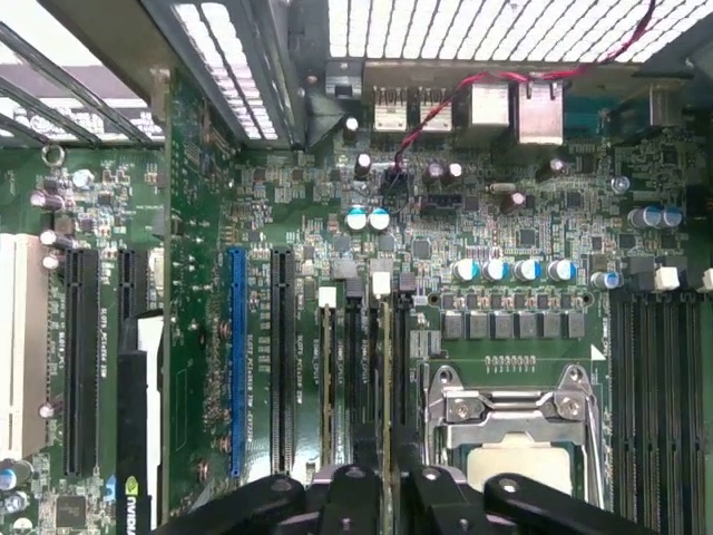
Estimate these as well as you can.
### What distance is there between the processor socket located at (518,440) and point (459,17)? Measure in centimetres. Write missing for anything that's not in the picture.
15.7 centimeters

